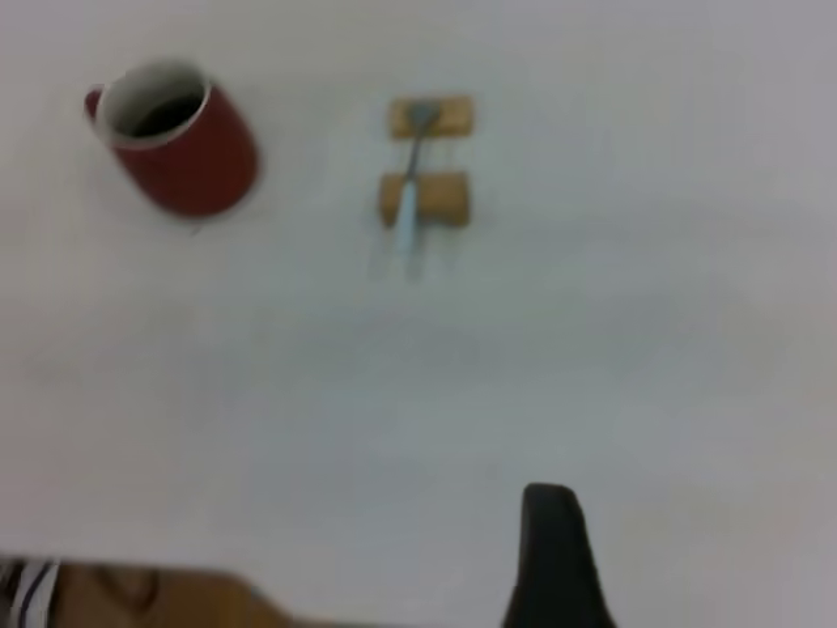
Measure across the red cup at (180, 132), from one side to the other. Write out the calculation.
Real size: about 8.2 cm
Edges: (130, 173), (226, 96)
Apparent size = sqrt((226 - 130)^2 + (173 - 96)^2) = 123 px
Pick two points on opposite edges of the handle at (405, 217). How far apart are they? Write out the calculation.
Real size: about 5.0 cm
Edges: (402, 253), (410, 180)
Apparent size = sqrt((410 - 402)^2 + (253 - 180)^2) = 73 px
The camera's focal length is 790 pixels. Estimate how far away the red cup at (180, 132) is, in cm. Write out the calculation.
Depth = focal length * real size / apparent size = 790 * 8.2 / 123 = 52.7 cm
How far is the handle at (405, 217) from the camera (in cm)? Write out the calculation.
Depth = focal length * real size / apparent size = 790 * 5.0 / 73 = 54.1 cm
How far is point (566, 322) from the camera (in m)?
0.51
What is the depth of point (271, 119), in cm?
61.8
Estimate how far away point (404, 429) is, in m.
0.49
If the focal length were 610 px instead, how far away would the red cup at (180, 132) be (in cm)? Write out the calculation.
Depth = focal length * real size / apparent size = 610 * 8.2 / 123 = 40.7 cm
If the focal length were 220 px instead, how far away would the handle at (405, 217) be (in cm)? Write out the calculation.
Depth = focal length * real size / apparent size = 220 * 5.0 / 73 = 15.1 cm
